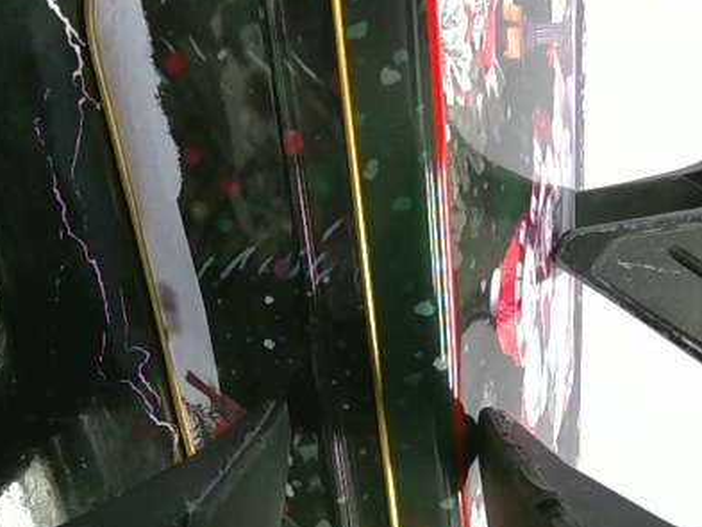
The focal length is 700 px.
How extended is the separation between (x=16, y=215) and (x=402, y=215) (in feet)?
0.228

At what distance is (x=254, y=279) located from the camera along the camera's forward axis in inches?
5.48

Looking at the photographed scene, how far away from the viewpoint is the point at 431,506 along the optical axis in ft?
0.447

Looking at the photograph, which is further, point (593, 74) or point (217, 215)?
point (593, 74)

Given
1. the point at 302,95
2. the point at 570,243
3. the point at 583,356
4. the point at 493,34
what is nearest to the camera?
the point at 302,95

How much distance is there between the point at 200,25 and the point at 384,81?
37 millimetres

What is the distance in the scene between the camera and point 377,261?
0.406 feet

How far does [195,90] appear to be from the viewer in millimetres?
132

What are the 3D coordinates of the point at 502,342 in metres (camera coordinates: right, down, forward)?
(0.036, 0.019, 0.162)

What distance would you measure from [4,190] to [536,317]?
0.137 metres

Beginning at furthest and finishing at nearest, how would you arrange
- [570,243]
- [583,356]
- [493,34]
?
1. [583,356]
2. [570,243]
3. [493,34]

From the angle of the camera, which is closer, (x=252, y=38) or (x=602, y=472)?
(x=252, y=38)

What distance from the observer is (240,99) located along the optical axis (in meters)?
0.128

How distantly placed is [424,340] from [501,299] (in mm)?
40

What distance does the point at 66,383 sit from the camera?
139 mm

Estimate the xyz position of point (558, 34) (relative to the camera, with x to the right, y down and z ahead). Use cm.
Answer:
(6.1, -6.6, 20.6)

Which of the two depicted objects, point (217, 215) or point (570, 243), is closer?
point (217, 215)

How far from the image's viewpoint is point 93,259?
145mm

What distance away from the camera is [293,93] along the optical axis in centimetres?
12.1

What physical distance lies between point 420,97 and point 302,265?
0.129 feet

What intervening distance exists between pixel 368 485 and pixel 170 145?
7.8cm

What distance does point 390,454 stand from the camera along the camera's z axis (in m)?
0.136

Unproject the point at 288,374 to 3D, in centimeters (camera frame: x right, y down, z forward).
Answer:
(-1.3, 2.3, 14.3)
